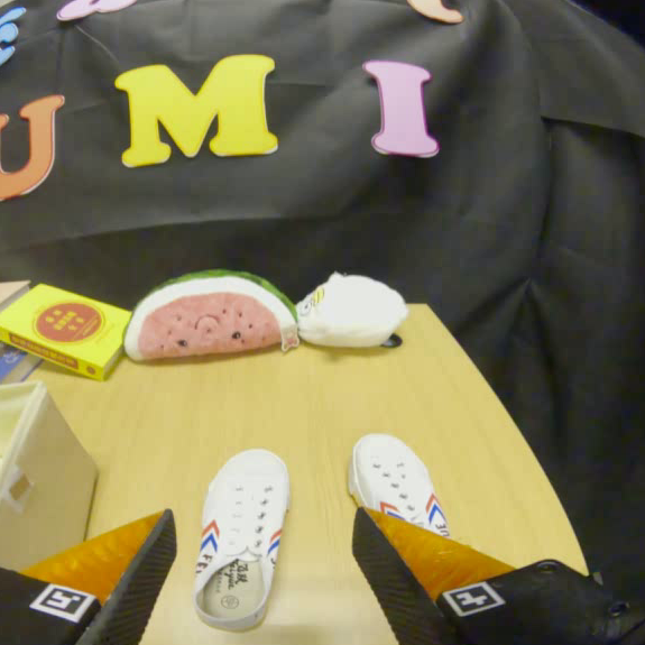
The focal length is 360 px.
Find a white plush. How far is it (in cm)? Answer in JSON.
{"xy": [352, 311], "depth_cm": 59.5}
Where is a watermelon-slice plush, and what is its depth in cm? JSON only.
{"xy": [214, 316], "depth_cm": 58.8}
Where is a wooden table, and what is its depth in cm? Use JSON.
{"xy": [307, 416], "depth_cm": 49.3}
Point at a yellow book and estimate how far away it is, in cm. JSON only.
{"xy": [63, 329], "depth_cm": 59.1}
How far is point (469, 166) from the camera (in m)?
0.711
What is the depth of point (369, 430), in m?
0.465
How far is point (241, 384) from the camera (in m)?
0.563
